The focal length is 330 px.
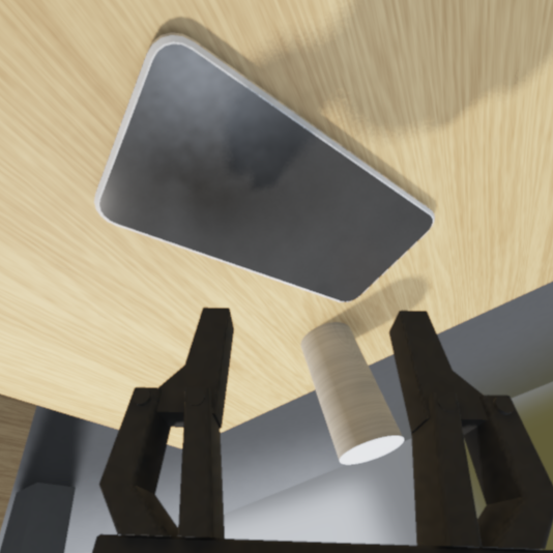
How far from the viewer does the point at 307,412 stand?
268.6cm

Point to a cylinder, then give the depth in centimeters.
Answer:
(349, 395), 20.4 centimeters

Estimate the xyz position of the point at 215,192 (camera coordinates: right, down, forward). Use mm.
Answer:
(-26, -36, 141)

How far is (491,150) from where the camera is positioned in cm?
16.9

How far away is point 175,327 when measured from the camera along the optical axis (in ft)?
0.68

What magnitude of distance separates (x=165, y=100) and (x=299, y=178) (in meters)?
0.06

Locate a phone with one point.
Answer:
(250, 179)

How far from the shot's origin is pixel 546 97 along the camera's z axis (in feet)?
0.51

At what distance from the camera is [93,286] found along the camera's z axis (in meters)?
0.17

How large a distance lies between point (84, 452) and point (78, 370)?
8.676 ft

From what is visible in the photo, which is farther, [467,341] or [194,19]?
[467,341]

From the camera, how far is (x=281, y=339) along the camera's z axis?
0.24 m

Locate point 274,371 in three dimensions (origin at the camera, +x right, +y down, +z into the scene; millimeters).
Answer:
(-1, 79, 274)

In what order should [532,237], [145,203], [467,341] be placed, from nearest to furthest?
[145,203] < [532,237] < [467,341]

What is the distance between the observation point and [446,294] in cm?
25.3

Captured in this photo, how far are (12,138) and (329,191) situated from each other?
12.5cm

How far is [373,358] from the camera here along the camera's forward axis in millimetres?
299

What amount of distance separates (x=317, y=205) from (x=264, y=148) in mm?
39

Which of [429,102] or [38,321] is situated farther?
[38,321]
